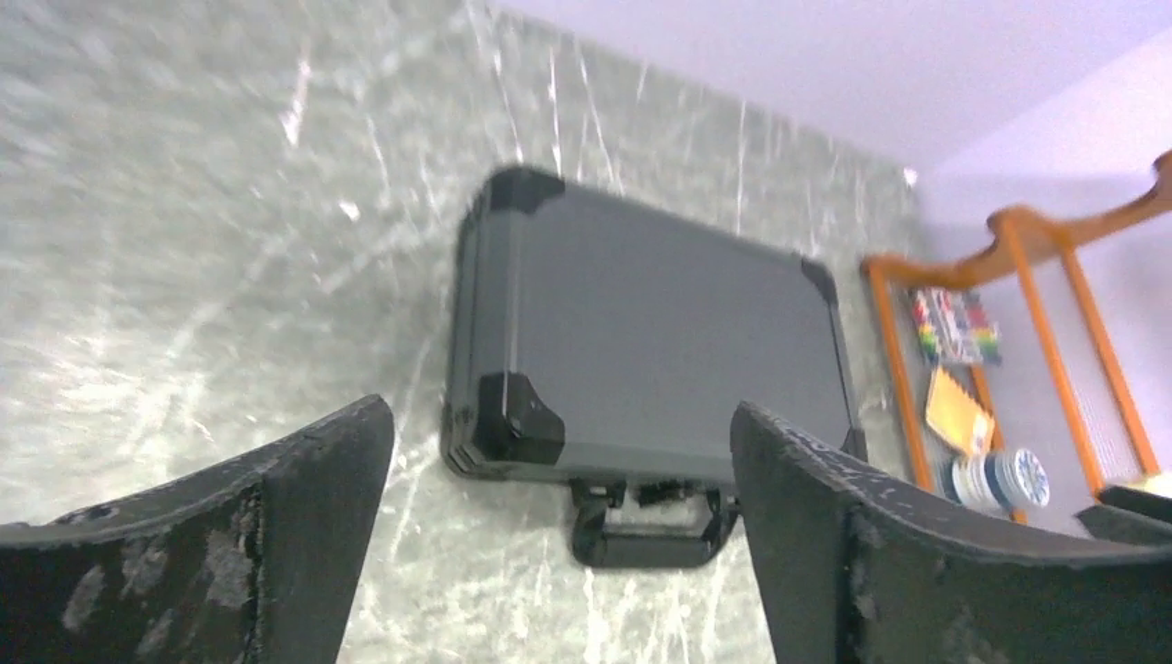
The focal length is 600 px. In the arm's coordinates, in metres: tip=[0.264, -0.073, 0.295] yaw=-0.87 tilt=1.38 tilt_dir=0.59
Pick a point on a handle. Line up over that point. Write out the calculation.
Handle: pixel (604, 549)
Where the gripper would land: (359, 538)
Gap right in the picture ≈ 0.164 m
Gap up in the picture ≈ 0.003 m
Picture right, in the arm's axes = (cos(yaw), sin(yaw)) = (cos(-0.87), sin(-0.87)) = (0.645, -0.764)
Picture up, in the arm's axes = (-sin(yaw), cos(yaw)) = (0.764, 0.645)
Move = gap right × picture right + gap up × picture up = 0.164 × (0.645, -0.764) + 0.003 × (0.764, 0.645) = (0.108, -0.123) m
Goal = tip + move = (0.264, -0.073) + (0.108, -0.123) = (0.372, -0.196) m
Distance to move = √(0.108² + (-0.123)²) = 0.164 m
Lined up before moving (within 0.02 m)? 0.164 ≥ 0.02, so no
